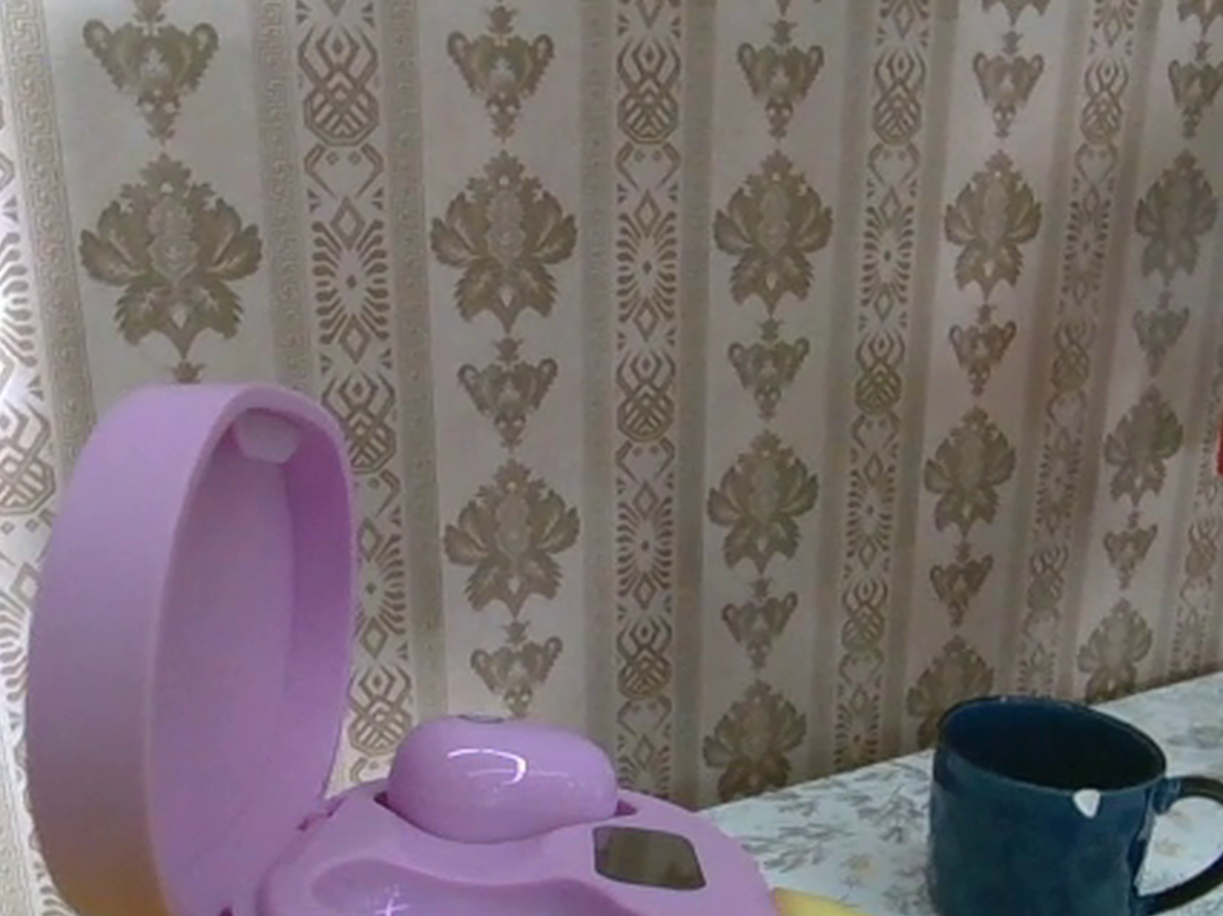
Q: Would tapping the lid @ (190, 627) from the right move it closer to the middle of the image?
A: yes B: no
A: B
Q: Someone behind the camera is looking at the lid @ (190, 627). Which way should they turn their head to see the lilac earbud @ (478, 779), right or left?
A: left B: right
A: B
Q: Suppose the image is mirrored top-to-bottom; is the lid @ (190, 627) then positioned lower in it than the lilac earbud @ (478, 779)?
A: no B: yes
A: B
